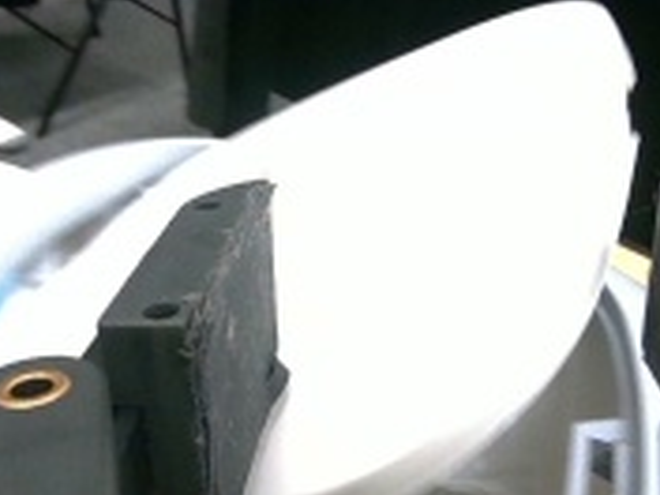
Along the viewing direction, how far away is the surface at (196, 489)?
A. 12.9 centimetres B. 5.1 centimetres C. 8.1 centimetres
C.
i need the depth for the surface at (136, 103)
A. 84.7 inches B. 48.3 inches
A.
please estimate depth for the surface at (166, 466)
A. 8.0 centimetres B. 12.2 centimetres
A.
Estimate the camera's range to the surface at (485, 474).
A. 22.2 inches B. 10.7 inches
B.
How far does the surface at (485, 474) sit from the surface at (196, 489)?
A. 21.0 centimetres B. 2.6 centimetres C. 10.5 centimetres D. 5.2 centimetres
A.
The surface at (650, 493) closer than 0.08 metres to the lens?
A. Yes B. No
B.
